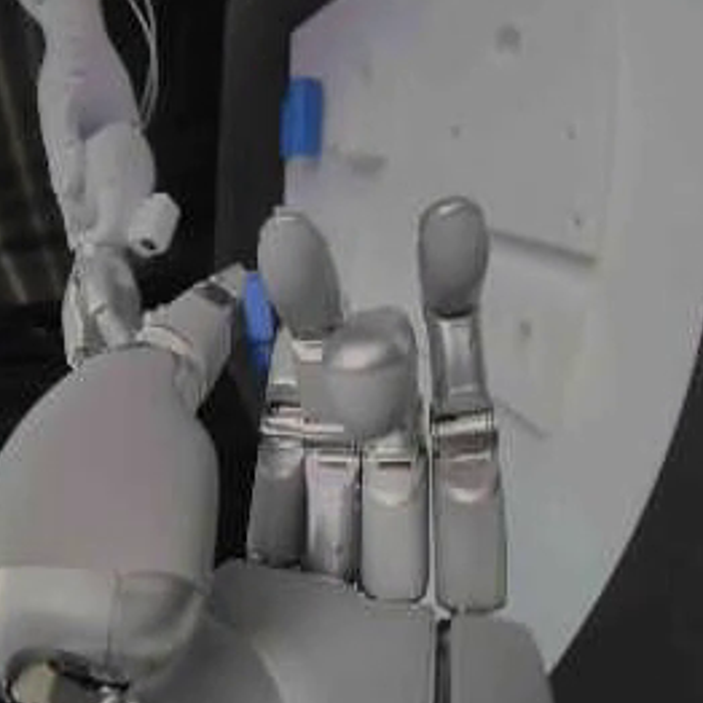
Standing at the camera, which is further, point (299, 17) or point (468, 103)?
point (299, 17)

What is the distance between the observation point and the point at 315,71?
32.1 centimetres

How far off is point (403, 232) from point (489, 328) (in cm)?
8.3

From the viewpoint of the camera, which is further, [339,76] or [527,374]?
[339,76]

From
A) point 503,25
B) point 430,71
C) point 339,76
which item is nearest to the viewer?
point 503,25

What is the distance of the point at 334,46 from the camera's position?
11.32 inches

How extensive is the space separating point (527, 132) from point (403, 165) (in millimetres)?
93

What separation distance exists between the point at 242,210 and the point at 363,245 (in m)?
0.362

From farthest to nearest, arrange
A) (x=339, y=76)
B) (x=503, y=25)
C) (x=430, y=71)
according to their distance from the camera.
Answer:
(x=339, y=76) → (x=430, y=71) → (x=503, y=25)

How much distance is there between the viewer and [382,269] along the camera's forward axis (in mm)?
262

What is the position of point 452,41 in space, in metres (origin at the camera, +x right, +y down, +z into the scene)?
(0.068, -0.141, 0.185)

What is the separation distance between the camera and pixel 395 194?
0.804ft

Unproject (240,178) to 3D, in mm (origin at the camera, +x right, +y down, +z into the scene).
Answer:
(-179, -239, 570)

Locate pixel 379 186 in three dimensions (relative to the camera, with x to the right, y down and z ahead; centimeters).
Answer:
(2.4, -9.5, 25.9)

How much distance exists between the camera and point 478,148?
7.15 inches

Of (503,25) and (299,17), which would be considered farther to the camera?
(299,17)

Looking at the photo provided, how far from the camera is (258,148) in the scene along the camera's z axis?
48.4 cm

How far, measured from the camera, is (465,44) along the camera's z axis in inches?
6.97

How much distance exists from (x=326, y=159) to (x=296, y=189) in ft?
0.209

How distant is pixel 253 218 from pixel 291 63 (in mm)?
204

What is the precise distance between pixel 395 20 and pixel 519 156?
5.16 inches

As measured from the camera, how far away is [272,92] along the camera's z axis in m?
0.424

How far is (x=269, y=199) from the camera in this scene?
46.0 centimetres
